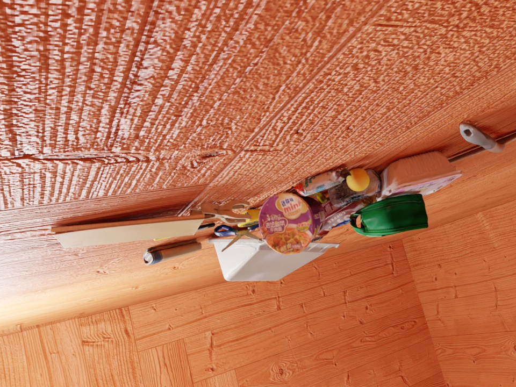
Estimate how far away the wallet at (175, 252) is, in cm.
111.7
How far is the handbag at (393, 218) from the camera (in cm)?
94.2
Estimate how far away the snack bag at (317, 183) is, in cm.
82.5
